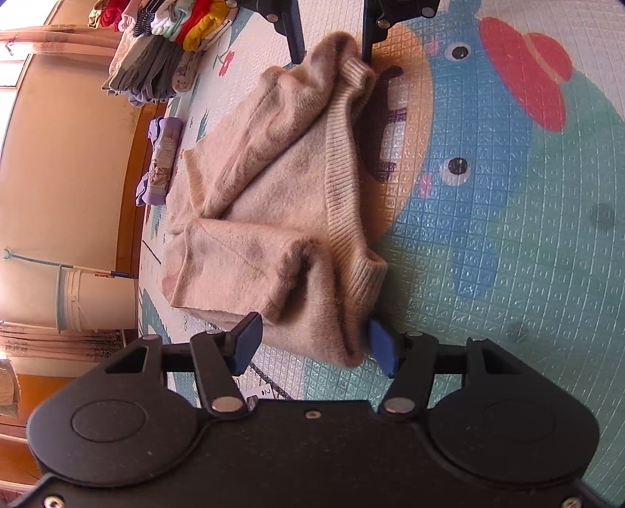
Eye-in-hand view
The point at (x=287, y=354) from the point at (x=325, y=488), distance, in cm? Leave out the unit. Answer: 18.8
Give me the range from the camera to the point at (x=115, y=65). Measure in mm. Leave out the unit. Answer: 530
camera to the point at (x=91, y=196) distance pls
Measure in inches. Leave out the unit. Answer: 50.9
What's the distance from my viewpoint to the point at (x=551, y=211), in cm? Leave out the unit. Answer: 9.0
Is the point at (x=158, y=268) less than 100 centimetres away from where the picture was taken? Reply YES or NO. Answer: YES
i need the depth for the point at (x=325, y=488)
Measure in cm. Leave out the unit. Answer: 3.8
